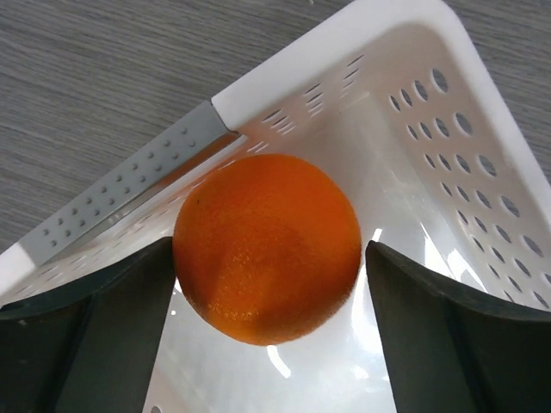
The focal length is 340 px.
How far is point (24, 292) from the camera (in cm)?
13.3
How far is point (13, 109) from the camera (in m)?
0.188
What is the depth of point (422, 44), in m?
0.093
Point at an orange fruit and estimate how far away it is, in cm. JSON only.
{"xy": [267, 241], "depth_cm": 11.3}
